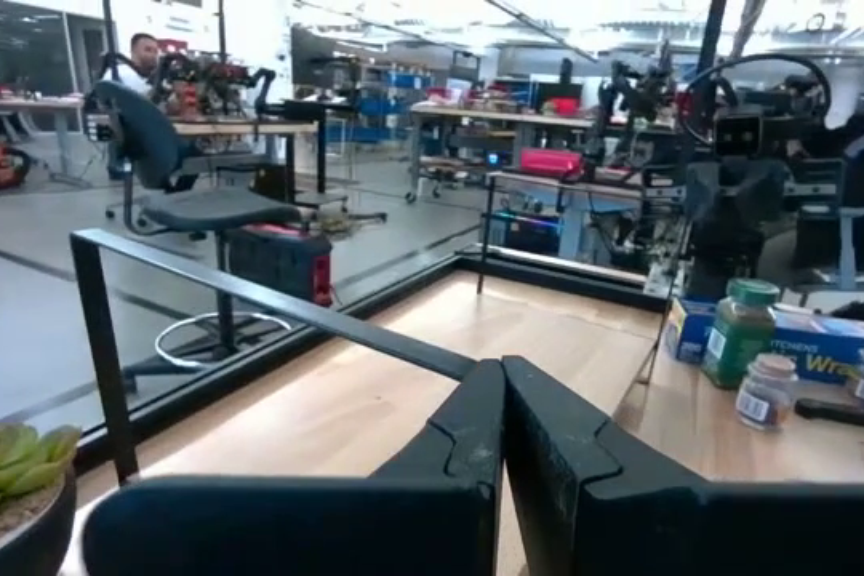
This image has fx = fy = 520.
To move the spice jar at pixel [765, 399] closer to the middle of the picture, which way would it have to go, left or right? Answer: left
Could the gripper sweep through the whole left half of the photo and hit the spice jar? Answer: no
